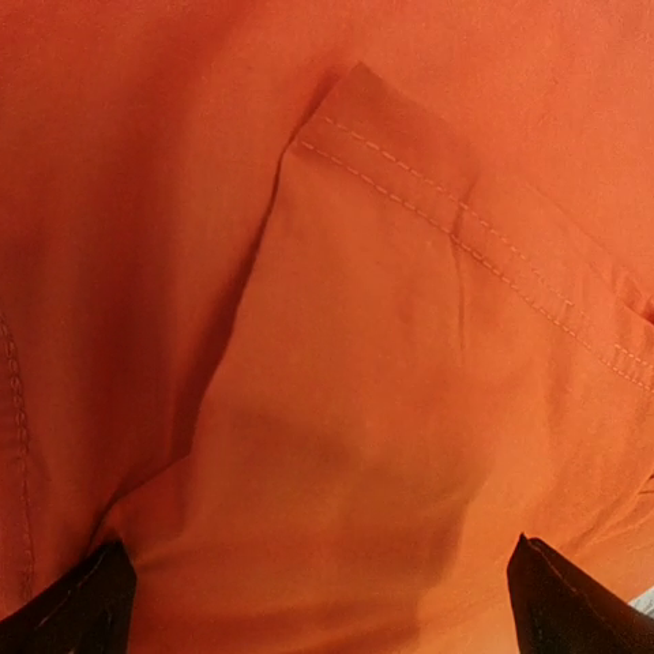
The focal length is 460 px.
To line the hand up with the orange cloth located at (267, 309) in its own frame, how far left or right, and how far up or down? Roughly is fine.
1cm to the left, then 6cm up
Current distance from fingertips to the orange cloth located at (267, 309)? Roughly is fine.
approx 6cm
